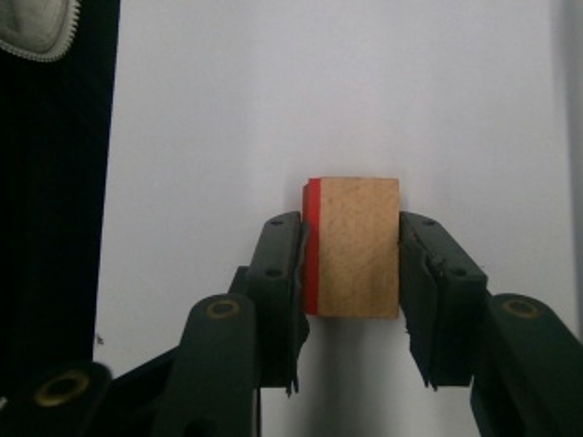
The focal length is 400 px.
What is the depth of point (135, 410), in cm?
6.0
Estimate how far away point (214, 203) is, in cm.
11.9
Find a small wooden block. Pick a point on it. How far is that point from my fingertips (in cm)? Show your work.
Where the fingertips would meet: at (347, 241), depth ≈ 11.2 cm
Small wooden block: at (356, 246), depth ≈ 8.5 cm
Ahead = object depth - fingertip depth = 8.5 - 11.2 = -2.7 cm
Right of the fingertips ≈ 0.0 cm
Down from the fingertips ≈ 0.0 cm
Total distance = √(ahead² + right² + down²) = √((-2.7)² + 0.0² + 0.0²) = 2.7 cm
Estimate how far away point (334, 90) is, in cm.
12.0
